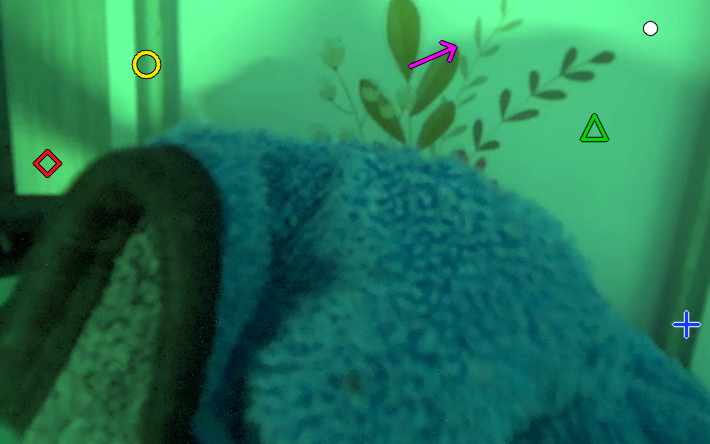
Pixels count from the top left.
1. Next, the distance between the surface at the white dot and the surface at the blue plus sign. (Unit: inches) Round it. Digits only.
2
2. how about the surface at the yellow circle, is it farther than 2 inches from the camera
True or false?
True.
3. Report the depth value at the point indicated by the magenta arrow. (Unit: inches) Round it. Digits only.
4
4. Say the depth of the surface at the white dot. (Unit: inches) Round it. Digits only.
3
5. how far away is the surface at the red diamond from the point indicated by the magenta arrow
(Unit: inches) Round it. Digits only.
4
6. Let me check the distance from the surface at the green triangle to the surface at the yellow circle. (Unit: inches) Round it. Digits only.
4
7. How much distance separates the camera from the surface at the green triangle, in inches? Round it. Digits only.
4
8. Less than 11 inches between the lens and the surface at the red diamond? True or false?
True.
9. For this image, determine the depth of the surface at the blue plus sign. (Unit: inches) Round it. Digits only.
4
